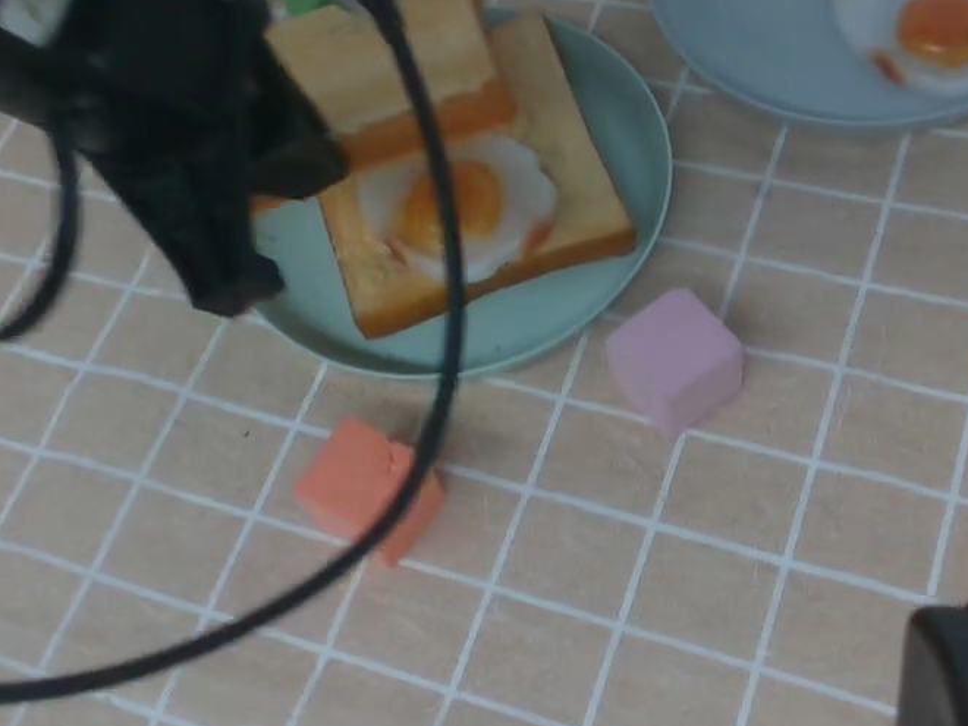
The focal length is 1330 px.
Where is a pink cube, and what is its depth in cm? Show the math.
Pixel: (673, 351)
Edges: (639, 311), (713, 410)
Span in pixels = √((713 − 639)² + (410 − 311)²) = 124 px
Actual span ≈ 4.6 cm
Depth = focal length × actual span ÷ span in pixels = 1330 × 4.6 ÷ 124 = 49.3 cm
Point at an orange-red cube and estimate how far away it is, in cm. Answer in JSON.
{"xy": [354, 475], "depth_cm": 47.1}
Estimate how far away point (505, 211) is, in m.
0.52
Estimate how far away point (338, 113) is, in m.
0.52
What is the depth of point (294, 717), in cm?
46.9
